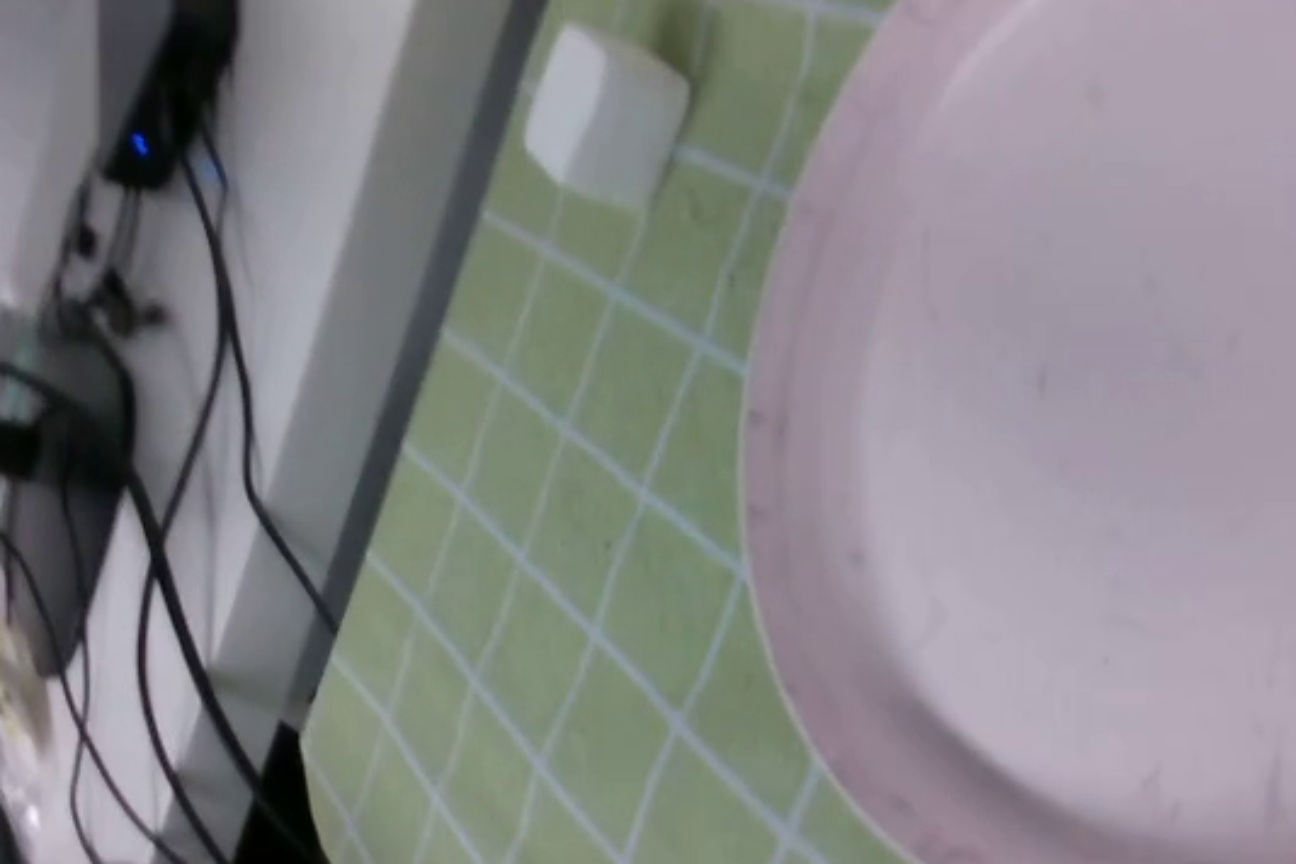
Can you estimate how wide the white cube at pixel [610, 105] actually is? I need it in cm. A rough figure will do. 4 centimetres
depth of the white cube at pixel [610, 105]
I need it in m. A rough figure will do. 0.36 metres
